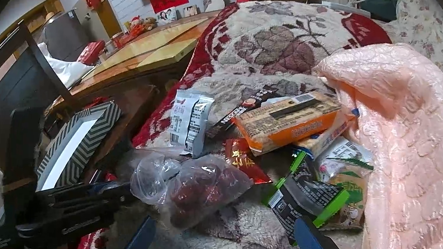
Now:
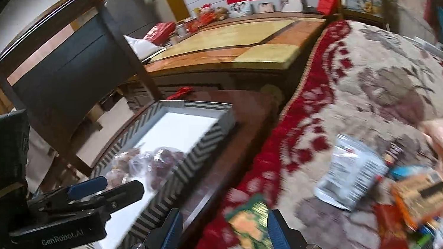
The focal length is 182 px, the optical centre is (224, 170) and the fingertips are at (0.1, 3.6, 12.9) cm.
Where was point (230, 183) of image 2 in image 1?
[111, 161]
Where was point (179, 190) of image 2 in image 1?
[77, 174]
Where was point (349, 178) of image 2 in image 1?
[183, 124]
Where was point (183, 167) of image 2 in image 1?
[78, 155]
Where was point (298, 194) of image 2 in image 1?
[155, 153]
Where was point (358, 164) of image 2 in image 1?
[187, 109]
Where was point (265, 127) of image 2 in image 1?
[147, 113]
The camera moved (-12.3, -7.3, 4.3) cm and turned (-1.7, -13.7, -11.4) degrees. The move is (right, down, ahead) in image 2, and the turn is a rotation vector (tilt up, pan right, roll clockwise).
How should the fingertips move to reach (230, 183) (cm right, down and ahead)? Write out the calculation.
Same point in image 1: (111, 161)
Lens distortion: too large to triangulate
Depth by eye ~ 25.5 cm
Right of the camera = (x - centre x) * depth / focal length = (230 - 224) * 25.5 / 182 = 0.8 cm
Down from the camera = (y - centre y) * depth / focal length = (183 - 170) * 25.5 / 182 = 1.8 cm
Offset = (right, down, depth) - fingertips = (0.8, 1.8, 25.5) - (0.1, 3.6, 12.9) = (0.7, -1.8, 12.6) cm
Between the fingers? no
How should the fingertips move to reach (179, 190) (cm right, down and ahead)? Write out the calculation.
Same point in image 1: (77, 174)
Lens distortion: too large to triangulate
Depth by eye ~ 25.0 cm
Right of the camera ~ -6.4 cm
Down from the camera ~ 2.8 cm
Offset = (right, down, depth) - fingertips = (-6.4, 2.8, 25.0) - (0.1, 3.6, 12.9) = (-6.5, -0.8, 12.1) cm
Between the fingers? no
